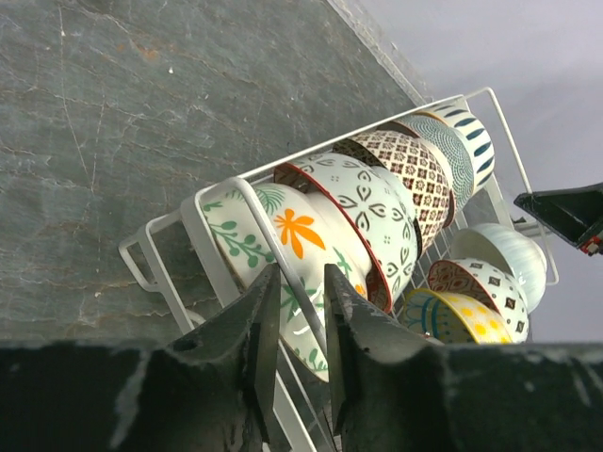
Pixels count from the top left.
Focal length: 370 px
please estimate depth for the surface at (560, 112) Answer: Depth: 22.8 in.
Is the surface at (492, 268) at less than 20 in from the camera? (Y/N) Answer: Y
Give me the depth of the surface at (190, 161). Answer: The camera is 11.1 in from the surface at (190, 161).
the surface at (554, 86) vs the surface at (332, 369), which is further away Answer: I think the surface at (554, 86).
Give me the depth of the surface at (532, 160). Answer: Roughly 27.2 in from the viewpoint.
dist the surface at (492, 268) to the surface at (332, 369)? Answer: The distance is about 11.2 in.
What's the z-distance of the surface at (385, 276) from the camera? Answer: Roughly 7.6 in from the viewpoint.
